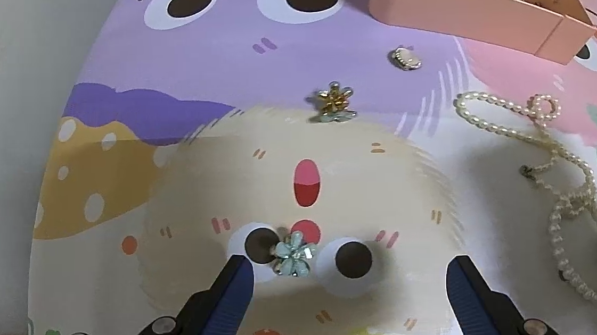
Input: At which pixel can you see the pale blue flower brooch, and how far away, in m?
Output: (293, 253), 0.154 metres
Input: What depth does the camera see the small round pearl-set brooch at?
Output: 0.199 metres
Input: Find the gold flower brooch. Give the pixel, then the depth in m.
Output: (333, 103), 0.172 metres
